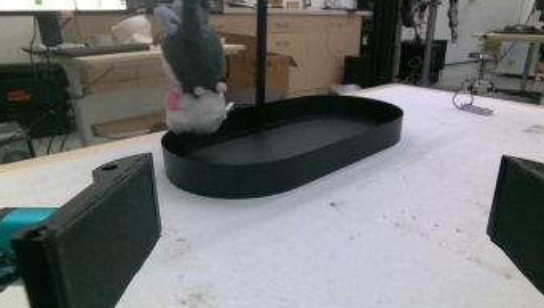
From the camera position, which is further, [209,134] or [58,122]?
[58,122]

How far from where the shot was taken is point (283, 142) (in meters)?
0.390

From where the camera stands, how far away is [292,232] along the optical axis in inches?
8.97

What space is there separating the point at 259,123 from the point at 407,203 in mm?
217

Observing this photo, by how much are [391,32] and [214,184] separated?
150.0cm

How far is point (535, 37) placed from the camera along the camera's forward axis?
5.438 ft

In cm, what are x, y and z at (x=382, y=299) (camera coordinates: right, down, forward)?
(5.5, 7.3, 17.1)

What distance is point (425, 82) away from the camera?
385.9 centimetres

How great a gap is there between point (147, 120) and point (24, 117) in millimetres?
774

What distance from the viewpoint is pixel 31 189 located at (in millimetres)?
299

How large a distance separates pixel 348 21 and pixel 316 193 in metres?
3.468

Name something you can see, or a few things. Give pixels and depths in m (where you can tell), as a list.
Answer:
- black oval tray (366, 128)
- silver carabiner clip (471, 102): 0.548 m

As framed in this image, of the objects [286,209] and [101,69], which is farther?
[101,69]

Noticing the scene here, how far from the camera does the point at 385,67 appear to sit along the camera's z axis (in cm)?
160.0

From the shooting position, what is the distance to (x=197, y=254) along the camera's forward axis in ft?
0.682

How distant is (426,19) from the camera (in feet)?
12.182

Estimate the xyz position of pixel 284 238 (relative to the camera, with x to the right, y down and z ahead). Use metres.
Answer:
(0.008, 0.054, 0.222)

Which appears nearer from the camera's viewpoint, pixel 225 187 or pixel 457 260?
pixel 457 260
